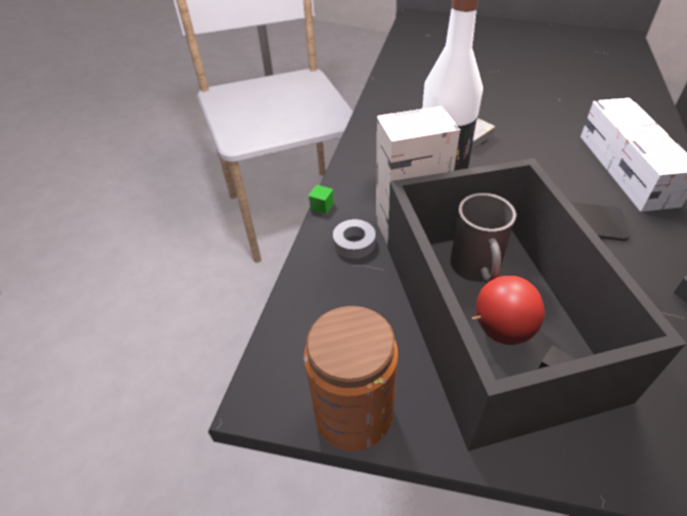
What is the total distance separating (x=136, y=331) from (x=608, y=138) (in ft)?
4.623

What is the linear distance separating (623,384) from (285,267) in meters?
0.429

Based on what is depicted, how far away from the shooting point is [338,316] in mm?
435

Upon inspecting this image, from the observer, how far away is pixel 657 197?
0.701 meters

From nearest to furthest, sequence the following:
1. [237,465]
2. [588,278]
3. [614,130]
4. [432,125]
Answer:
[588,278] → [432,125] → [614,130] → [237,465]

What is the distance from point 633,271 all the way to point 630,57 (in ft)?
2.326

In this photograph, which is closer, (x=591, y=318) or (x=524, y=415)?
(x=524, y=415)

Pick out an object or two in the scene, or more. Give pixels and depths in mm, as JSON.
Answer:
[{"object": "box", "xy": [640, 155], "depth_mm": 706}, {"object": "mug", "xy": [479, 241], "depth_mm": 582}, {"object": "block", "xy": [321, 199], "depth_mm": 726}]

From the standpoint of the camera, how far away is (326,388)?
1.341 ft

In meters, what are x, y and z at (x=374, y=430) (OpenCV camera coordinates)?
(0.031, 0.166, 0.467)

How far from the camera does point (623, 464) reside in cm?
46.8

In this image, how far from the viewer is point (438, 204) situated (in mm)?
632

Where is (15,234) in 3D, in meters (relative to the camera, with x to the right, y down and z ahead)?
(-1.196, -0.085, 1.893)

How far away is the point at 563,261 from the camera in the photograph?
0.579 meters

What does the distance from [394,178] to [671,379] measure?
402 mm

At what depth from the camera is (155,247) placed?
1820 mm

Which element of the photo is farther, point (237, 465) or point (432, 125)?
point (237, 465)

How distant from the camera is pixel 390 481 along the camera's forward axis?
3.980ft
